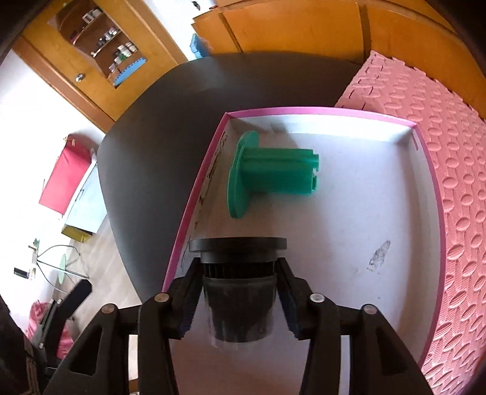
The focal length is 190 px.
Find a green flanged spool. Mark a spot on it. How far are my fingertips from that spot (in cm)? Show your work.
Where the fingertips would meet: at (240, 263), depth: about 12.9 cm
Green flanged spool: at (273, 176), depth: about 12.1 cm
Ahead = object depth - fingertip depth = 12.1 - 12.9 = -0.8 cm
Right of the fingertips: about 2.2 cm
Down from the fingertips: about -6.0 cm
Total distance = sqrt(ahead^2 + right^2 + down^2) = sqrt((-0.8)^2 + 2.2^2 + (-6.0)^2) = 6.4 cm
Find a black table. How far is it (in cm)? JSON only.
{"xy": [158, 152], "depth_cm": 30.8}
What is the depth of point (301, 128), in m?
0.15
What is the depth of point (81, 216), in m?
1.16
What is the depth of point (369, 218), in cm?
11.4
